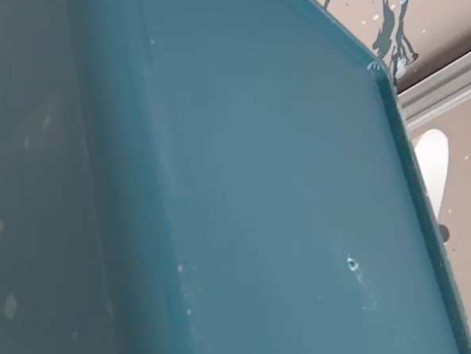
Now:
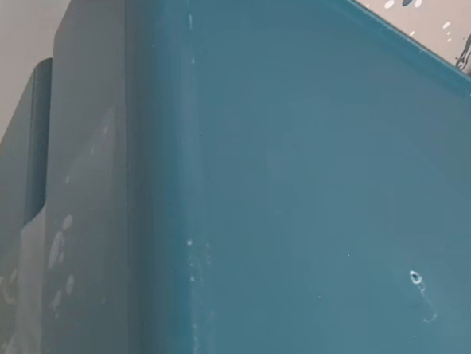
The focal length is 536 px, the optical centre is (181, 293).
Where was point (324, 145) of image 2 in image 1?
[274, 114]
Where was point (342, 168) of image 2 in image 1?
[289, 141]
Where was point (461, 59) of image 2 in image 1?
hidden
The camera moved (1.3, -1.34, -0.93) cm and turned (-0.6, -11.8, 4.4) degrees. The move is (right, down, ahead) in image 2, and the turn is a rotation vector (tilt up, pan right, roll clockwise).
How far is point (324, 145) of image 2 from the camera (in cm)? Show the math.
In image 1: (274, 114)
Lens distortion: small, but non-square pixels can throw off triangulation
Depth by eye ≈ 15.9 cm
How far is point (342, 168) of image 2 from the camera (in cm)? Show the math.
In image 1: (289, 141)
Lens distortion: small, but non-square pixels can throw off triangulation
Depth by eye ≈ 16.1 cm
